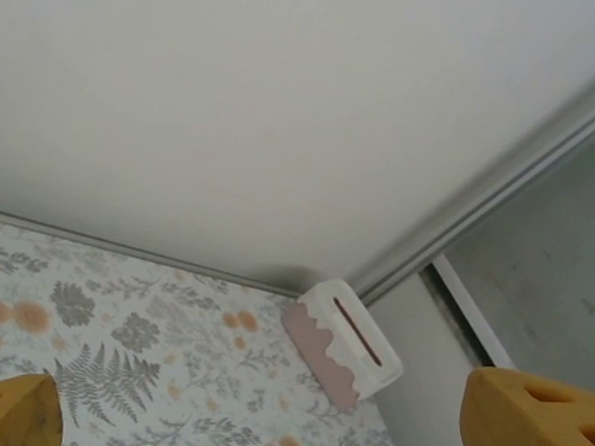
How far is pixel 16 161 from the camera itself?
650mm

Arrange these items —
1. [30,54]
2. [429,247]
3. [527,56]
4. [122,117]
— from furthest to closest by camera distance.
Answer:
[429,247] → [527,56] → [122,117] → [30,54]

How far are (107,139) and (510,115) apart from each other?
0.65 m

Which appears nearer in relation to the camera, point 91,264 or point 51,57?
point 51,57

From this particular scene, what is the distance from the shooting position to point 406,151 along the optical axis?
2.990 feet

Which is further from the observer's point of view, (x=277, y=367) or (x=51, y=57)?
(x=277, y=367)

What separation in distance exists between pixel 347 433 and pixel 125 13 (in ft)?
2.24

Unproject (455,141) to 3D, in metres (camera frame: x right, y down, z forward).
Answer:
(0.258, -0.136, 0.939)

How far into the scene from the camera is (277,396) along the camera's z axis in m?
0.82

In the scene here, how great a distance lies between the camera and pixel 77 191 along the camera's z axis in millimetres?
720

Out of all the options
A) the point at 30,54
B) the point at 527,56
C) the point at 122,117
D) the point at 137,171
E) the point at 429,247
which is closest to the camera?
the point at 30,54

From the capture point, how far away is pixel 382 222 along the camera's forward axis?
3.444 feet

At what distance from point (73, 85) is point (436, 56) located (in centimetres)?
48.3

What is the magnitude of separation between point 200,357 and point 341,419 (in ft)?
0.90

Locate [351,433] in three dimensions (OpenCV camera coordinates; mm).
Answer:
(82, 326, 892)

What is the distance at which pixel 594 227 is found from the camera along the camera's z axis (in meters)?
0.95

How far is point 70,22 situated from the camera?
546mm

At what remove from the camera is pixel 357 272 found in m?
1.15

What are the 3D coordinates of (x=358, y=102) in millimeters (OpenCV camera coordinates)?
(85, -169, 788)

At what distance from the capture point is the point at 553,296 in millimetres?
964

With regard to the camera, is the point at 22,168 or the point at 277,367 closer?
the point at 22,168

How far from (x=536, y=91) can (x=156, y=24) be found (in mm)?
632

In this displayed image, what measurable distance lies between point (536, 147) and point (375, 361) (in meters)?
0.46
